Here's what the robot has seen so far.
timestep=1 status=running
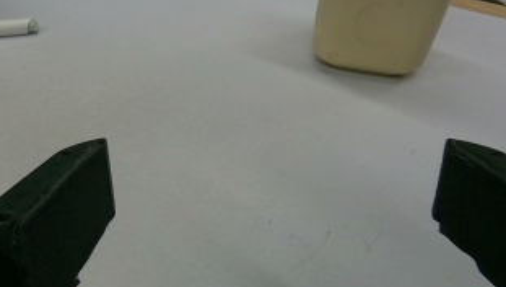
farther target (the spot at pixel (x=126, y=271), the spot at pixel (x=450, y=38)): the spot at pixel (x=450, y=38)
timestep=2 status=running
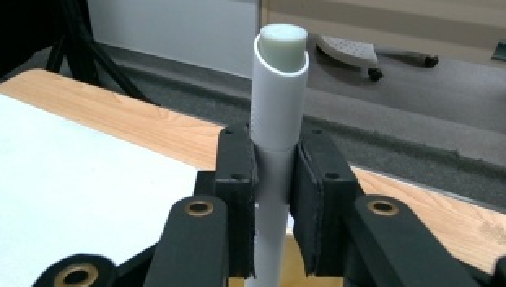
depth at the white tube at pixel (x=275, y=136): 91 mm
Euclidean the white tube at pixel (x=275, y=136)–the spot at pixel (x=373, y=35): 1312 mm
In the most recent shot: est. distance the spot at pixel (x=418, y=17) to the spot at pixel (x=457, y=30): 127 mm
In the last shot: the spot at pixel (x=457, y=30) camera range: 1147 mm
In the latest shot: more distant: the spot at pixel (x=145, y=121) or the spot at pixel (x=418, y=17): the spot at pixel (x=418, y=17)
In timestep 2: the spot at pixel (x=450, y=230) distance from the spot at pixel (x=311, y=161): 328 mm
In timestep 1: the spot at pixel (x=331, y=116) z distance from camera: 229 mm
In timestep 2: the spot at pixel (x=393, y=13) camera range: 1199 mm
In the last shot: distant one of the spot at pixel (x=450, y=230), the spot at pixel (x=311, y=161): the spot at pixel (x=450, y=230)
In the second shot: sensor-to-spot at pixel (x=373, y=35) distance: 1270 mm
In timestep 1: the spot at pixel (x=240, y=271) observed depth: 153 mm
